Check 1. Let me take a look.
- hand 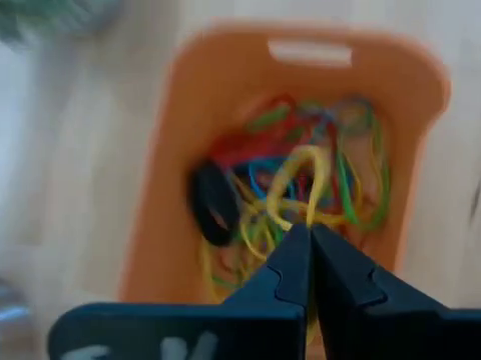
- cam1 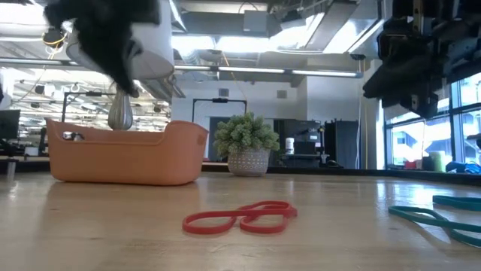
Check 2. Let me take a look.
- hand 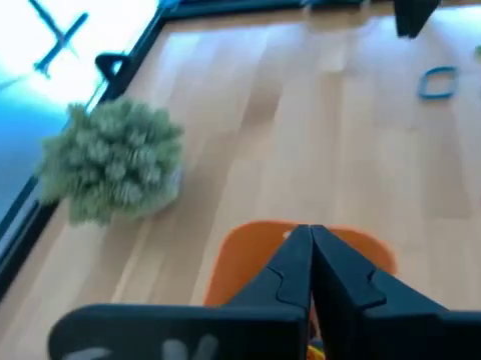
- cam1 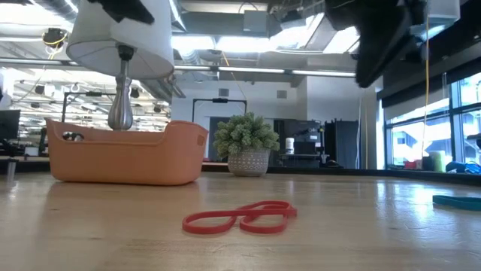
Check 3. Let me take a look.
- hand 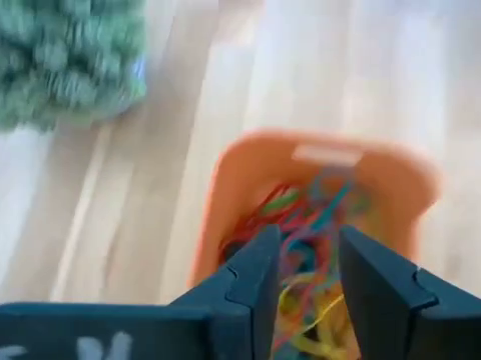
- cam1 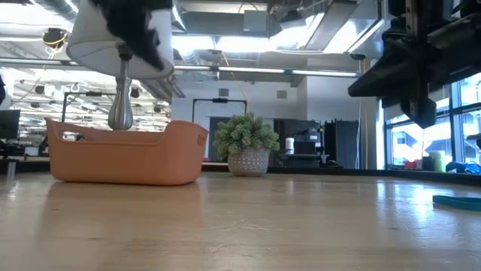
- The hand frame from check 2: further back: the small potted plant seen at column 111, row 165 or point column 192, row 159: point column 192, row 159
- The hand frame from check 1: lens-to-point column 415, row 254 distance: 20.2cm
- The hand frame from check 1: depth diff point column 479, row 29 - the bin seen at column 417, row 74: 5.3cm
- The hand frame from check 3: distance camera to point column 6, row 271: 30.3cm
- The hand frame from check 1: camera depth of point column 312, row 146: 21.9cm
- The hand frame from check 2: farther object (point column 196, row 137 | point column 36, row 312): point column 196, row 137
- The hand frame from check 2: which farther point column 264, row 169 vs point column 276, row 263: point column 264, row 169
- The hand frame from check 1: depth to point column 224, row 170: 21.0cm
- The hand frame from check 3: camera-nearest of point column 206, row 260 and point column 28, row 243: point column 206, row 260
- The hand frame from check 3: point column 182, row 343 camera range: 3.7cm
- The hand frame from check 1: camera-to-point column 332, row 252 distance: 8.0cm
